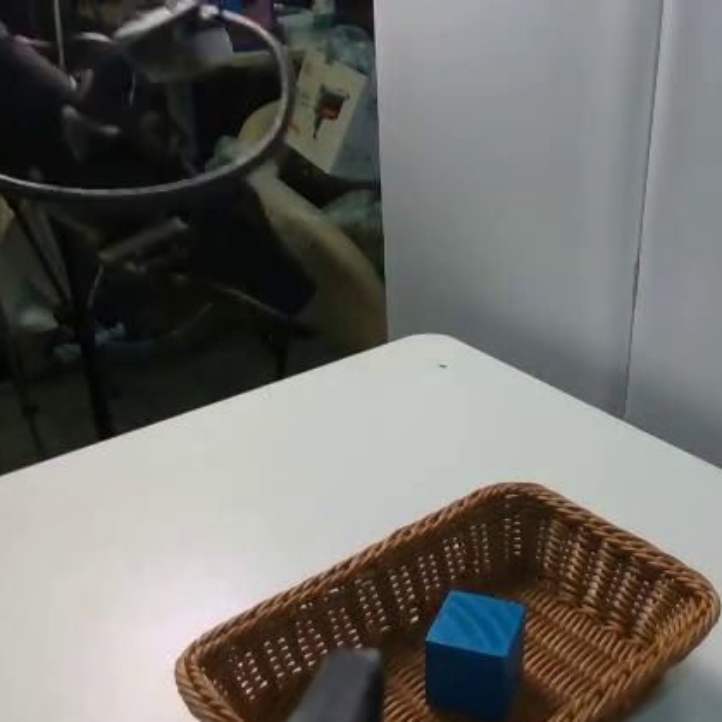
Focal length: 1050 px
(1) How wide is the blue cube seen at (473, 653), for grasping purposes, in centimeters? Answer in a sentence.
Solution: Width-wise, the blue cube seen at (473, 653) comes in at 6.3 cm.
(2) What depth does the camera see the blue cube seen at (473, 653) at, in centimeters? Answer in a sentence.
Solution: The blue cube seen at (473, 653) lies at roughly 60.4 cm from the camera.
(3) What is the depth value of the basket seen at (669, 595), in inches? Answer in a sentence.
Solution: The basket seen at (669, 595) has a depth from the camera of 26.2 in.
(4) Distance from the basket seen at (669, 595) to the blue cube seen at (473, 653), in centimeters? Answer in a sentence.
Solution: A string stretched from the blue cube seen at (473, 653) to the basket seen at (669, 595) would measure 14.3 cm.
